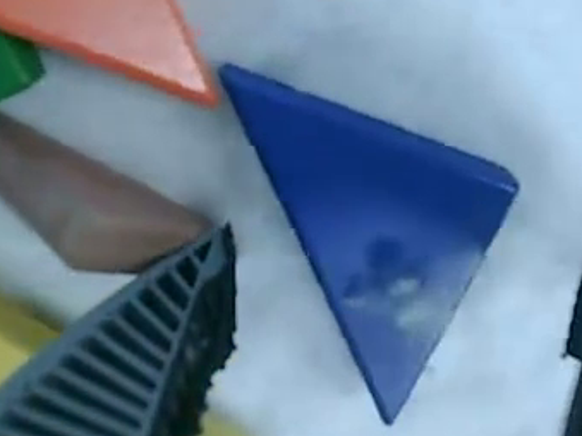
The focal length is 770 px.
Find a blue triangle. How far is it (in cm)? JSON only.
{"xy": [395, 213], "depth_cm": 11.5}
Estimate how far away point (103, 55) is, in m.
0.10
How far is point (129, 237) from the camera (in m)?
0.10
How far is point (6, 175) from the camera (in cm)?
10.4
